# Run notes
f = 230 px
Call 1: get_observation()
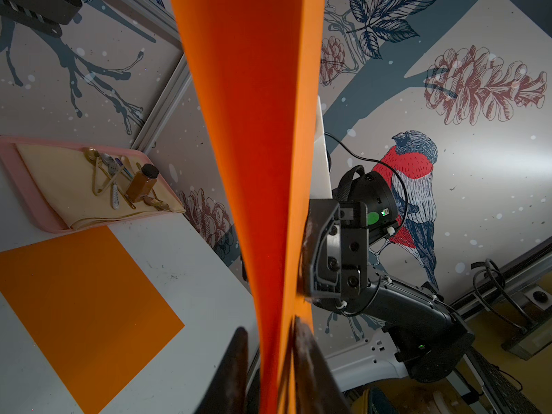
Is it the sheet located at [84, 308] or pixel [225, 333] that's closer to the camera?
sheet located at [84, 308]
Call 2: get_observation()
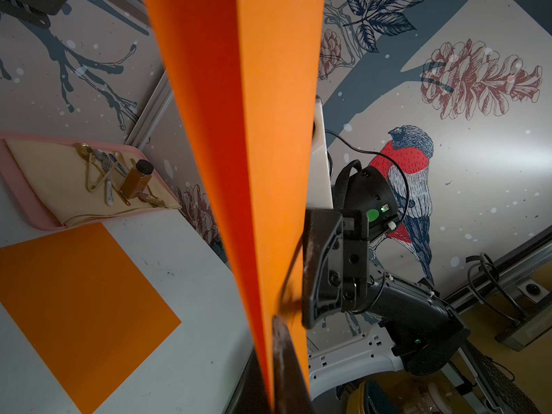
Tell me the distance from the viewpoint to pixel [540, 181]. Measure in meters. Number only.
0.551
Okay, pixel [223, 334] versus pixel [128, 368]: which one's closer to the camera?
pixel [128, 368]
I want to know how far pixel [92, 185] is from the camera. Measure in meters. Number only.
0.584
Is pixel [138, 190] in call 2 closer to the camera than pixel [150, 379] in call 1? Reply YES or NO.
NO
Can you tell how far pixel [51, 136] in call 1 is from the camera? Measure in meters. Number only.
0.585
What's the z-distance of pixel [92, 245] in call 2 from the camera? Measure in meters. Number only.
0.494
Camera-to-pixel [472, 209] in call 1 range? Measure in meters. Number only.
0.596
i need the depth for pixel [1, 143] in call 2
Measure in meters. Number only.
0.488
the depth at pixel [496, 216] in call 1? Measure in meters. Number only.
0.584
